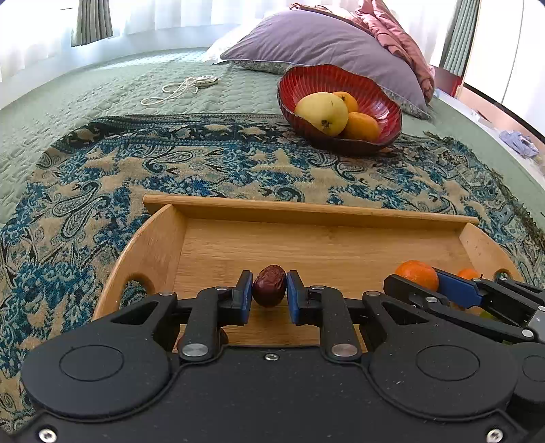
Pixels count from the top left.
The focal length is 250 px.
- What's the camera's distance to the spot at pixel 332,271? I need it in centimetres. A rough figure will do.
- 20 cm
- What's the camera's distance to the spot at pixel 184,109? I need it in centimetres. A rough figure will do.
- 43 cm
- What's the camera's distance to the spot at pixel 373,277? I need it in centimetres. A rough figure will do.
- 19 cm
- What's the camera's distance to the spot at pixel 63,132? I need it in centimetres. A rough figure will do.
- 36 cm
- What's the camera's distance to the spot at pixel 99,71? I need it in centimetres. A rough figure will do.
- 83 cm
